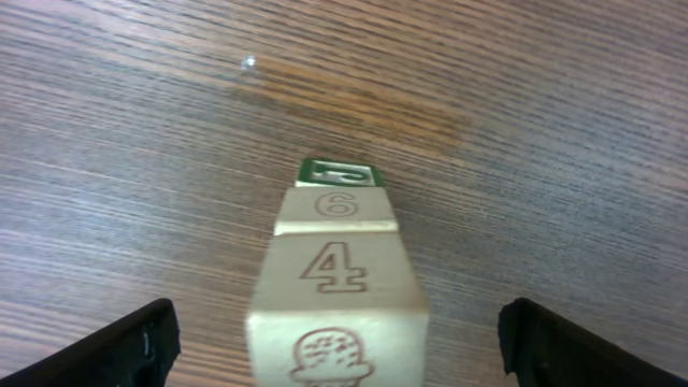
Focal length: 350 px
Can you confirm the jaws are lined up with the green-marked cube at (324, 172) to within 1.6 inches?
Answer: Yes
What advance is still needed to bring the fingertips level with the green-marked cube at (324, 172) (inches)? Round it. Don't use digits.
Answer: Two inches
